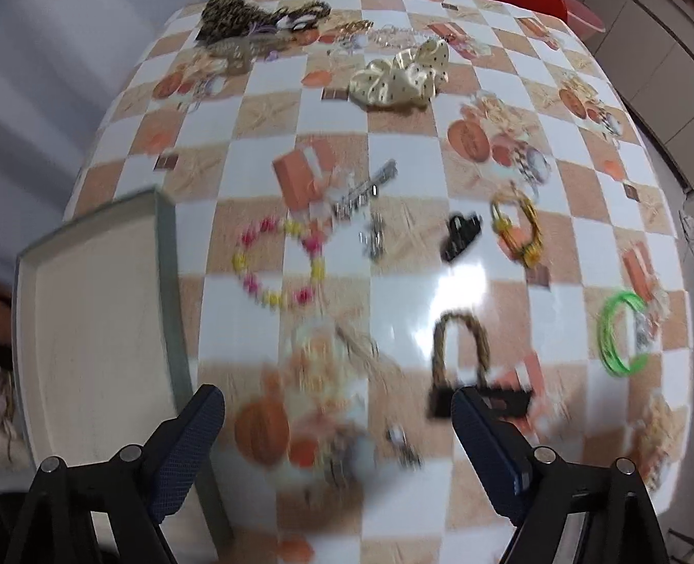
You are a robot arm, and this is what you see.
<question>For this photo, is the empty beige tray at <91, 342> or the checkered table at <435, 120> closer to the camera? Answer in JSON.</question>
<answer>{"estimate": "empty beige tray"}</answer>
<question>What distance is the silver clip at <365, 189> from the camera at, in mm? Answer in JSON.</question>
<answer>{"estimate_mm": 248}</answer>
<question>depth from camera for the spot at <396, 492>
I need it in mm. Answer in JSON.</question>
<answer>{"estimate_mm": 190}</answer>
<question>Find the depth of the cream scrunchie at <401, 79>. I need it in mm. Answer in JSON.</question>
<answer>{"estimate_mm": 237}</answer>
<question>More than 150 mm between the camera and the spot at <498, 301>? Answer in JSON.</question>
<answer>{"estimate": true}</answer>
